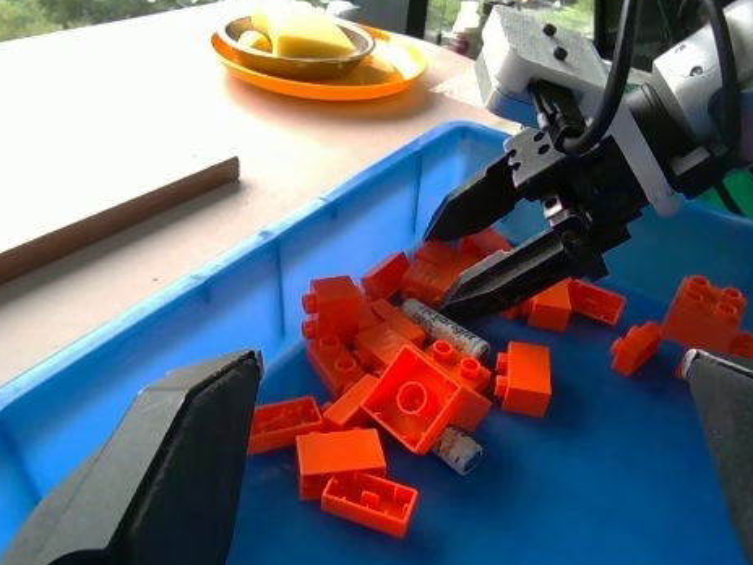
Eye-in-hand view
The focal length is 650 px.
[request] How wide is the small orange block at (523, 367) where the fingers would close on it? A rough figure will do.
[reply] roughly 2 cm
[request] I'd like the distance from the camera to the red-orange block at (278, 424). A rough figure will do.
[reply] roughly 24 cm
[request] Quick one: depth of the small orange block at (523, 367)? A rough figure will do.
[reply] roughly 27 cm
